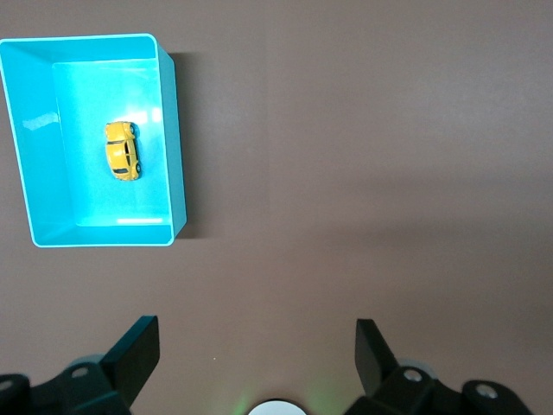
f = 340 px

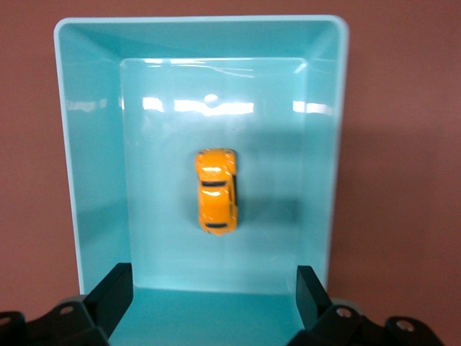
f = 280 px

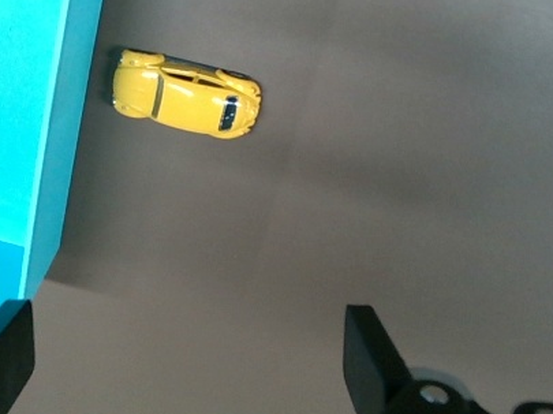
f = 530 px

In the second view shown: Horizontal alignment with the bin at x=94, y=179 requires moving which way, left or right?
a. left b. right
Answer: a.
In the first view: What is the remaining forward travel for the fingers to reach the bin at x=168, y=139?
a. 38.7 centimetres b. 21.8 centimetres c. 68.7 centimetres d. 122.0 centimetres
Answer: a.
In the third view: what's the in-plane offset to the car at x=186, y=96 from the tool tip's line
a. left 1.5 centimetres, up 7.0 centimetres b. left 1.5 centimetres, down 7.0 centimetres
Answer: a.
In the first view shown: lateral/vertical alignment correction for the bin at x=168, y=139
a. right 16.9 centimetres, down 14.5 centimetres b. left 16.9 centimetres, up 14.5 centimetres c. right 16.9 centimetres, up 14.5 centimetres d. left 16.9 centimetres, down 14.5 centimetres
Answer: b.
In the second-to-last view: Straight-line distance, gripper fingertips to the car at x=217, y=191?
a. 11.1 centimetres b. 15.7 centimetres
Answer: b.
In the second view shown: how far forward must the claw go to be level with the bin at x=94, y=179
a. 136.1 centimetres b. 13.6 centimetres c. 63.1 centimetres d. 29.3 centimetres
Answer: b.
